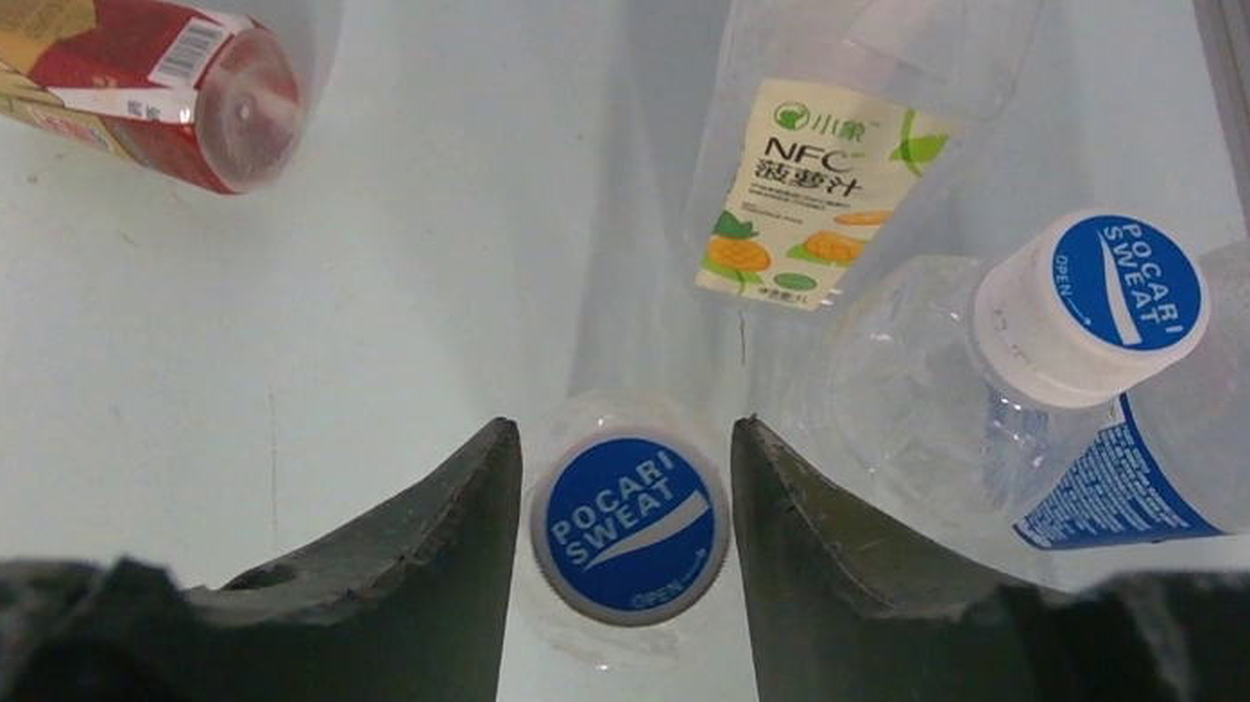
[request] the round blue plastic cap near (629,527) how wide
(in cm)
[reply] 2.8cm
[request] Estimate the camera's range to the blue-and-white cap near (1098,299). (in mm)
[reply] 123mm
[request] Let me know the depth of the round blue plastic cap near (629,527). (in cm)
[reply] 11.2cm
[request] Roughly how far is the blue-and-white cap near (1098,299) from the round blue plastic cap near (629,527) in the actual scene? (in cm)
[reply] 8.3cm
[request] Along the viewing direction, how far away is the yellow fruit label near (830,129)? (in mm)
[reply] 203mm
